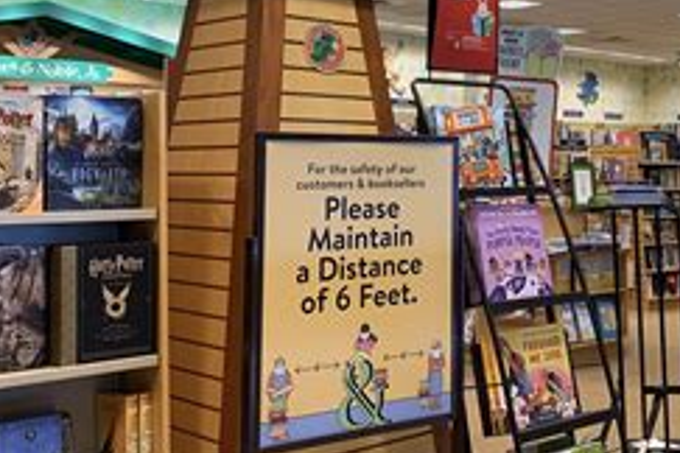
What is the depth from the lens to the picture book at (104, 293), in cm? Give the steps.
Edges: (104, 241), (104, 361)
Physical size across the view ≈ 28.4 cm
Size in the image = 361 - 241 = 120 px
Focal length ≈ 1000 px
Depth = focal length * physical size / size in the image = 1000 * 28.4 / 120 = 236.7 cm
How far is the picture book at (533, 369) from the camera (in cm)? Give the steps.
Edges: (531, 324), (545, 424)
Physical size across the view ≈ 29.7 cm
Size in the image = sqrt((545 - 531)^2 + (424 - 324)^2) = 101 px
Depth = focal length * physical size / size in the image = 1000 * 29.7 / 101 = 294.1 cm
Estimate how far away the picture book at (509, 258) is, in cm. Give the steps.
Edges: (501, 201), (519, 301)
Physical size across the view ≈ 30.1 cm
Size in the image = sqrt((519 - 501)^2 + (301 - 201)^2) = 102 px
Depth = focal length * physical size / size in the image = 1000 * 30.1 / 102 = 295.1 cm
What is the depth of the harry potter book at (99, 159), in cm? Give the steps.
Edges: (93, 94), (93, 209)
Physical size across the view ≈ 28.4 cm
Size in the image = 209 - 94 = 115 px
Depth = focal length * physical size / size in the image = 1000 * 28.4 / 115 = 247.0 cm
